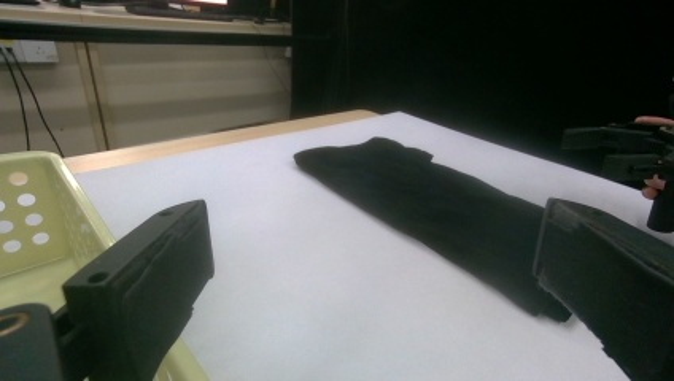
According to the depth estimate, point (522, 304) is 276 millimetres from the camera.
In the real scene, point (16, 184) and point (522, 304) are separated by 376 millimetres, point to point.
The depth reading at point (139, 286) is 64 millimetres.
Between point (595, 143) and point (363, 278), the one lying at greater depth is point (595, 143).
